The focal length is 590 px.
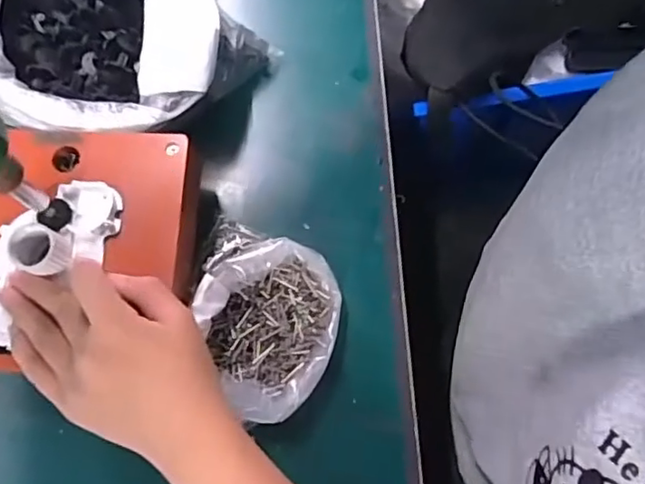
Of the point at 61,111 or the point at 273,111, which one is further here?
the point at 273,111

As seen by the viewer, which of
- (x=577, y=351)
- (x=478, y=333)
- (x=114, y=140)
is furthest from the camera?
(x=478, y=333)

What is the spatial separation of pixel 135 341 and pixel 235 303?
10.0 centimetres

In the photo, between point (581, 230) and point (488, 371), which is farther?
point (488, 371)

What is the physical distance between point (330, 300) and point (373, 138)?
13.4 cm

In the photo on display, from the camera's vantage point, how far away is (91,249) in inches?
13.94

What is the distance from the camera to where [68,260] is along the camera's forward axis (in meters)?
0.352

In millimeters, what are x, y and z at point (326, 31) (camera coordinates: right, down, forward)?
(3, -173, 482)

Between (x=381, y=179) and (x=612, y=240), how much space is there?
199mm

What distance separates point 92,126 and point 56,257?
0.298 feet

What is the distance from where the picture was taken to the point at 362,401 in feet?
1.317

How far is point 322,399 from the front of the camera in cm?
40.0

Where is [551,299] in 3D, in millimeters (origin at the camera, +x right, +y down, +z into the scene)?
(127, 32, 326)

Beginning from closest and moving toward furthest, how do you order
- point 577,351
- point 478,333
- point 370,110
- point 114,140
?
point 577,351
point 114,140
point 478,333
point 370,110

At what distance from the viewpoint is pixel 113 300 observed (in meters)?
0.320

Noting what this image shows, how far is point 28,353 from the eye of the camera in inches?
12.91

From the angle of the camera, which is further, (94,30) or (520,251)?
(94,30)

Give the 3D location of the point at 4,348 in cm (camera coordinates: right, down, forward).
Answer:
(-18.4, 6.1, 33.9)

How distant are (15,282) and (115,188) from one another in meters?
0.079

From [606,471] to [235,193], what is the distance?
306 mm

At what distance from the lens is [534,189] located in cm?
32.6

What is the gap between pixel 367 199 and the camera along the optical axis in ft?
1.445

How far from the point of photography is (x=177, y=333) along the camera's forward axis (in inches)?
12.66
